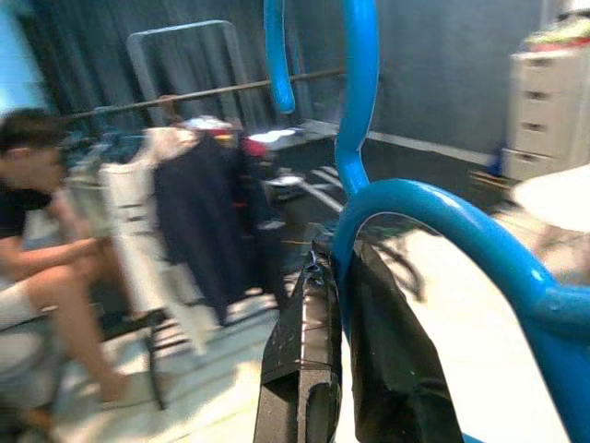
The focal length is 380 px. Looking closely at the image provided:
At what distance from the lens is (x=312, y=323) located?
0.231ft

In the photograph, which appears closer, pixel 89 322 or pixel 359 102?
pixel 359 102

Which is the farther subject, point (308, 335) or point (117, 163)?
point (117, 163)

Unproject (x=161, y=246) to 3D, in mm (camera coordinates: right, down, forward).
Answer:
(-341, 68, 932)

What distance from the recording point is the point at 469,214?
0.062m

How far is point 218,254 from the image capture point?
1031 millimetres

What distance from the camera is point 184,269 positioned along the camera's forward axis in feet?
3.156

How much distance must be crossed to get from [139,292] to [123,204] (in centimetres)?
21.8

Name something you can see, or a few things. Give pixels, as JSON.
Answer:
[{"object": "blue hanger", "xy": [450, 218]}]

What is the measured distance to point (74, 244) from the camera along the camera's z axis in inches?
41.30

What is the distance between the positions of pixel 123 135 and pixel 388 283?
1.036 m

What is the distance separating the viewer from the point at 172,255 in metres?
0.936

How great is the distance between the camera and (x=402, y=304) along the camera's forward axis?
7.5 cm

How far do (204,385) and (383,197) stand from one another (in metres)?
1.194

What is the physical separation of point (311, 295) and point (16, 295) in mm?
1176

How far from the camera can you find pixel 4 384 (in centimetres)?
93.2

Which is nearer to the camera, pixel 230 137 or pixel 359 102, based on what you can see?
pixel 359 102

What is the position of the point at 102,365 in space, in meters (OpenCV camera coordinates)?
(-0.564, 0.422, 1.071)
